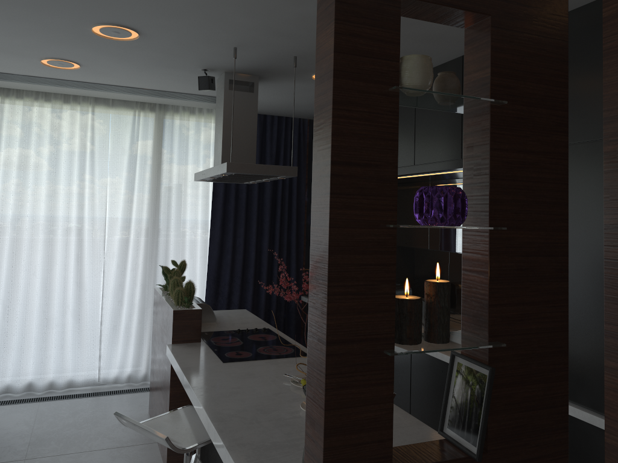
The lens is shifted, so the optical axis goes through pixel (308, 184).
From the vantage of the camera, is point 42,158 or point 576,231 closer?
point 576,231

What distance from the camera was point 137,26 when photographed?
2.87m

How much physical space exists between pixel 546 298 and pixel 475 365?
268mm

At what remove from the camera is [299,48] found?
10.4 ft

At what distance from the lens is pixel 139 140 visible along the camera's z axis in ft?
16.2

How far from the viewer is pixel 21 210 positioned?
14.7 feet

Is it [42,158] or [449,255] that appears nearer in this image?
[449,255]

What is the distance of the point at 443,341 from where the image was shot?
1314 mm

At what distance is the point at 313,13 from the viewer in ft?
8.58

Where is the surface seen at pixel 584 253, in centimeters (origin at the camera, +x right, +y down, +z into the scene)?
(121, 31, 234)

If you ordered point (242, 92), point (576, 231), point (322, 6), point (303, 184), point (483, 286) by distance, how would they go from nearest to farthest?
1. point (322, 6)
2. point (483, 286)
3. point (576, 231)
4. point (242, 92)
5. point (303, 184)

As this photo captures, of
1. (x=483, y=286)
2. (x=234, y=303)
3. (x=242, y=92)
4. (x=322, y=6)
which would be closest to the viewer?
(x=322, y=6)

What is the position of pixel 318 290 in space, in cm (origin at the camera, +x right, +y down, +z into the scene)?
(2, 25, 123)

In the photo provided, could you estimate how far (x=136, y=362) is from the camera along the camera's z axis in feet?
15.7

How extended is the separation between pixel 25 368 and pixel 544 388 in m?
4.40

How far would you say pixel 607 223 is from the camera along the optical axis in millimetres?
2092

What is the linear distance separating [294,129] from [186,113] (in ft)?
3.58

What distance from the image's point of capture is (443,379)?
10.5 feet

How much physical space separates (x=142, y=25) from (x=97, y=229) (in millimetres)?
2482

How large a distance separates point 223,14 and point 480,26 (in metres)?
1.56

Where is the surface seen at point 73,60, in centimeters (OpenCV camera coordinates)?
(-157, -83, 356)

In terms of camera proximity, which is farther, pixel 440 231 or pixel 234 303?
pixel 234 303

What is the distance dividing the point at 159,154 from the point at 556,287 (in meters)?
4.08
